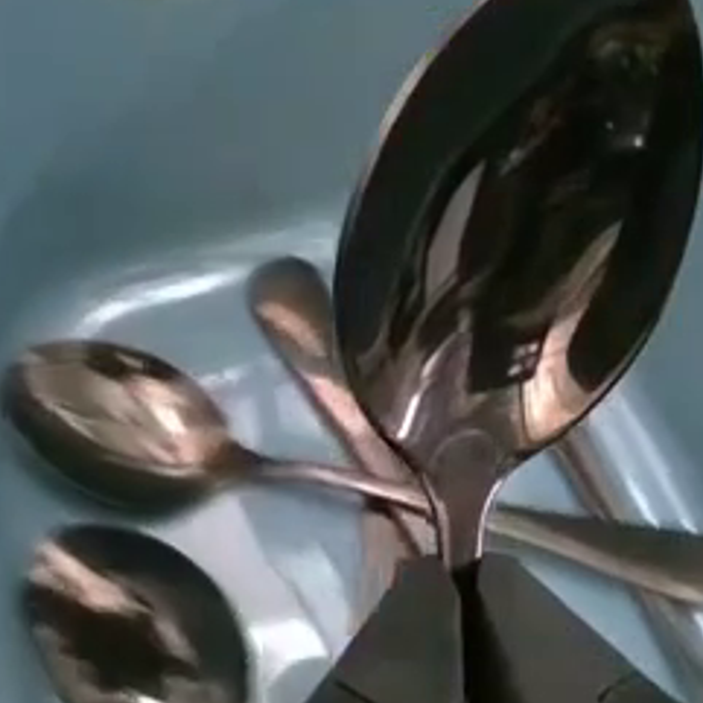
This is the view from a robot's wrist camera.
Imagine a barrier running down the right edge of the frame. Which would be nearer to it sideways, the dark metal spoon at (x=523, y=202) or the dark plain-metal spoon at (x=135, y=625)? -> the dark metal spoon
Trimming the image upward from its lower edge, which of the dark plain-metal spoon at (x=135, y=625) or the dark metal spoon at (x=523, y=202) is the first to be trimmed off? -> the dark plain-metal spoon
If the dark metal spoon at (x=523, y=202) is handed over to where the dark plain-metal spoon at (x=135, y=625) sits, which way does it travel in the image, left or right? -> left
